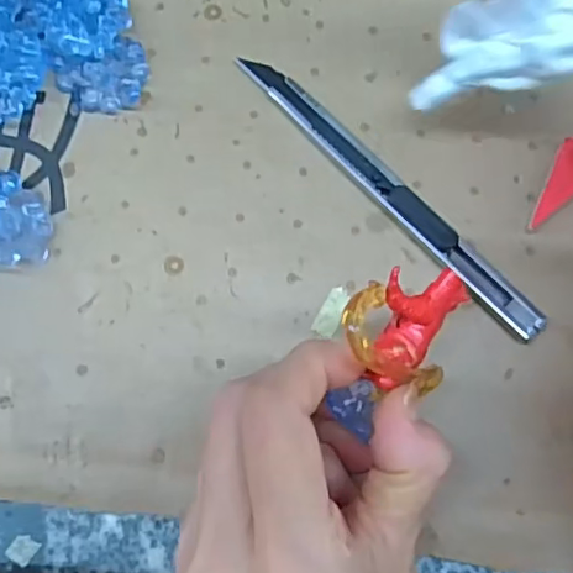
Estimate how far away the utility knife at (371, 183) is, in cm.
24.9
